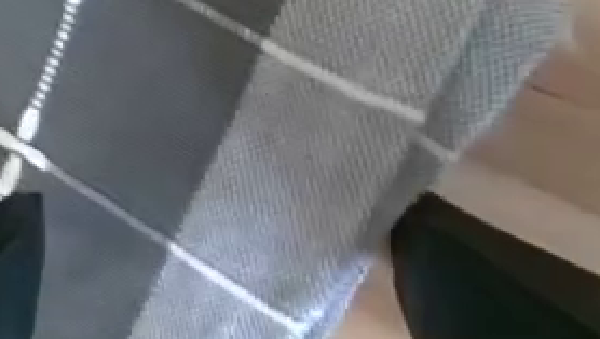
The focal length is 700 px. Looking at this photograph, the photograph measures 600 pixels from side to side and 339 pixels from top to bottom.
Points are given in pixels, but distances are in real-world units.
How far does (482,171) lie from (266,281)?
35 millimetres

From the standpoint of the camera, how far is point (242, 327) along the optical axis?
4.39 inches

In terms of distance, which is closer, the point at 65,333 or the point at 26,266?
the point at 26,266

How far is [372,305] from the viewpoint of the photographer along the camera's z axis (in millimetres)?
115

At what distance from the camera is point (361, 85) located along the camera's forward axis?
0.342ft

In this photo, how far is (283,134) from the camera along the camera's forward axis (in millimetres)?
107

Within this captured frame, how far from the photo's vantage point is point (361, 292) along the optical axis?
115 mm

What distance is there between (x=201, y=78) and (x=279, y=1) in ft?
0.05

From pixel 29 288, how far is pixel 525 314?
6.1 centimetres

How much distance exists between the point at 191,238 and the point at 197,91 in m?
0.02

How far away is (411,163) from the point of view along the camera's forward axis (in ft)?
0.35

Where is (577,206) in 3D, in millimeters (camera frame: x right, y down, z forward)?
(38, 5, 107)

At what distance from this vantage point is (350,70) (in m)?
0.10

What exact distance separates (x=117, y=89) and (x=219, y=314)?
39 millimetres

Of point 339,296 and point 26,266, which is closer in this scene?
point 26,266

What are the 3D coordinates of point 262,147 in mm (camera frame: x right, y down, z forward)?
(-6, -3, 108)

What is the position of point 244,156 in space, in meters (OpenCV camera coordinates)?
(-0.009, -0.002, 0.108)

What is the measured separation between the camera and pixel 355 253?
110mm

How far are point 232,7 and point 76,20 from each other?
2.5cm

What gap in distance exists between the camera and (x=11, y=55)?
0.11 m
